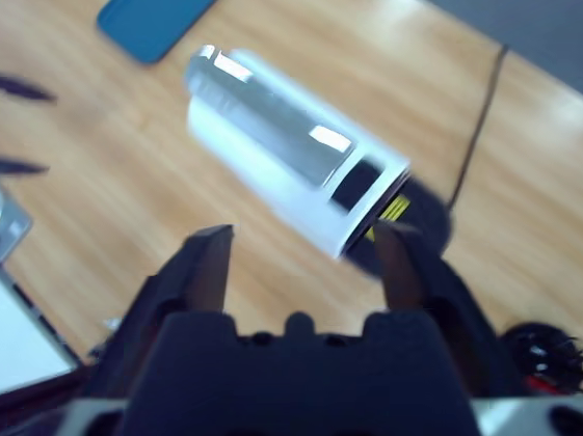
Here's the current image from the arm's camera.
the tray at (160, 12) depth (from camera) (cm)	58
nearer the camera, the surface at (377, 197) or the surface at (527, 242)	surface at (377, 197)
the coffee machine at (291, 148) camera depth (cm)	26
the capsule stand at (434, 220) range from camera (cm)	28
